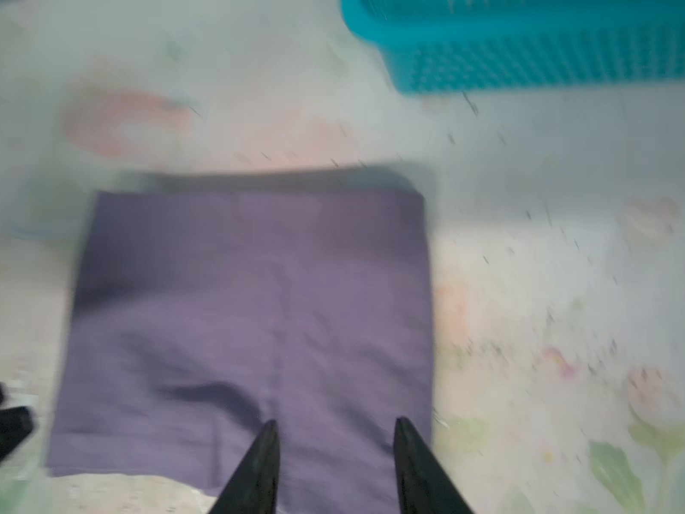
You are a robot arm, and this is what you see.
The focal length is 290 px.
1. Where along the depth axis is the cloth at (253, 304), counting from the camera?
[A] 250 mm [B] 144 mm
A
2. So is the cloth at (253, 304) left of the fingers, or right of them?
[A] right [B] left
B
